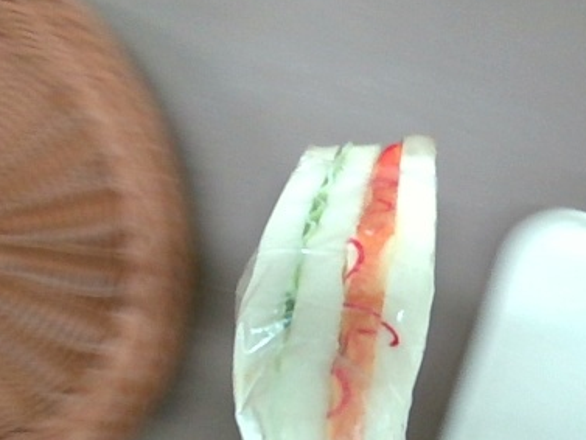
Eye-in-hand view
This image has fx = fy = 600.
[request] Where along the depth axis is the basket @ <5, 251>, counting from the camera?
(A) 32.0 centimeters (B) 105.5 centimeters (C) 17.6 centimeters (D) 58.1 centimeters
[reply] (A) 32.0 centimeters
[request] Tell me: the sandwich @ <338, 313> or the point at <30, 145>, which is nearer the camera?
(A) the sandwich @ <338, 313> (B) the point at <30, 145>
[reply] (A) the sandwich @ <338, 313>
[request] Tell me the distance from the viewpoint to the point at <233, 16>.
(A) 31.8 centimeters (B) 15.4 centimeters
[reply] (A) 31.8 centimeters
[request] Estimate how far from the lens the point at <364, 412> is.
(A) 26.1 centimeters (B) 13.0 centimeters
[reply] (B) 13.0 centimeters
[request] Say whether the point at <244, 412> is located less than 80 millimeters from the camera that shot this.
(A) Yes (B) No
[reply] (B) No
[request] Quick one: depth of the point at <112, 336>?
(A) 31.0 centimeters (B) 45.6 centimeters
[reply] (A) 31.0 centimeters
